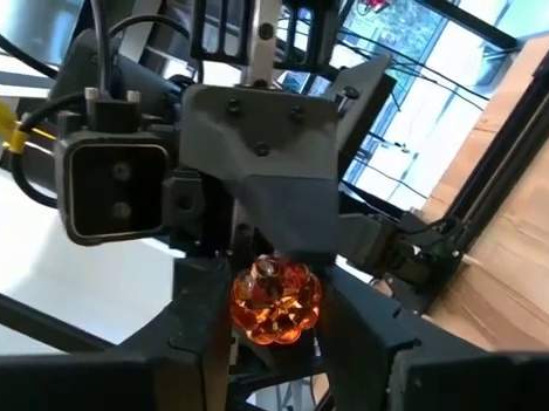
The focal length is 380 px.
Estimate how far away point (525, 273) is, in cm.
43.7
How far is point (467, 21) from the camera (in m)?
2.170
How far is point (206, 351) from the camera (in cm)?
6.2
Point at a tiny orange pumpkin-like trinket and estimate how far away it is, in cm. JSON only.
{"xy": [275, 293], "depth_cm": 10.0}
